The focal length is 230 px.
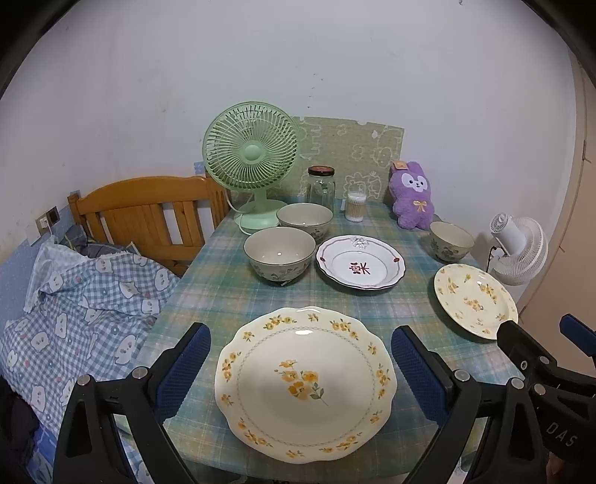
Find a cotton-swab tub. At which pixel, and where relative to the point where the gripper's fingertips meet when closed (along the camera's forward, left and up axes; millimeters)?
(355, 207), offset (476, -152, 178)

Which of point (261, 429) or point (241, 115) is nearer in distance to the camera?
point (261, 429)

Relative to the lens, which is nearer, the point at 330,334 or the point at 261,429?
the point at 261,429

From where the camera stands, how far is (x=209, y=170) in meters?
0.458

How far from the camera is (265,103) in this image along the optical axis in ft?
1.274

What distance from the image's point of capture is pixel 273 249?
0.435 metres

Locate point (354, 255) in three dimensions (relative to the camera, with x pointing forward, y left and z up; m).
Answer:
(0.483, -0.117, 0.009)

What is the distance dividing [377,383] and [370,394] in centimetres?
1.6

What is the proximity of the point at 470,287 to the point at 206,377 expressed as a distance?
512 millimetres

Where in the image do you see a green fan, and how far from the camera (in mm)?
(251, 156), 434 mm

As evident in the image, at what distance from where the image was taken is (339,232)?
57.5cm

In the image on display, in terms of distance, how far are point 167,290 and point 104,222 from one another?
53.6 centimetres

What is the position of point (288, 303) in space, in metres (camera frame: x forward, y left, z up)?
(0.377, 0.019, -0.073)

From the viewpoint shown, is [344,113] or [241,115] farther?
[344,113]

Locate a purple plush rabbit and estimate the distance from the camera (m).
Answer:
(411,196), 0.582 m

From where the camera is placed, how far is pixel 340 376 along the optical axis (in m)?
0.262

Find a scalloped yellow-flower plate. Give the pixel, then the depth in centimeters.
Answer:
[304, 379], 26.0 centimeters

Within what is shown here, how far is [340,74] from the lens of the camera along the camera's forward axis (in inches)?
19.58

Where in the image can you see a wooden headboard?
[145, 216]

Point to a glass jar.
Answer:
[321, 185]

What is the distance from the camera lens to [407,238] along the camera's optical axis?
1.847 feet

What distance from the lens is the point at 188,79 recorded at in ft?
1.638

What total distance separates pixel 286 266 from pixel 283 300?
0.221 ft
